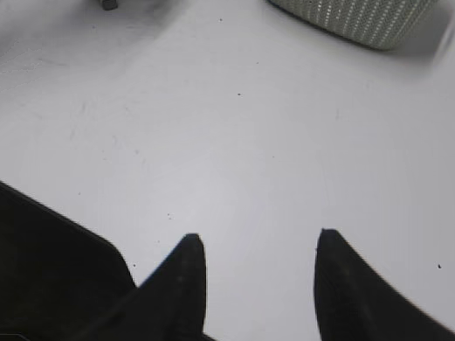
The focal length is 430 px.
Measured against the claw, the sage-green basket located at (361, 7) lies right.
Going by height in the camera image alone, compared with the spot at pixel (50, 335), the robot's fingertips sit higher.
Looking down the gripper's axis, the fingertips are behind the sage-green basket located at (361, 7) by 35.2 centimeters.
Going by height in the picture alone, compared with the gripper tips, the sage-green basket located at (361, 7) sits higher.
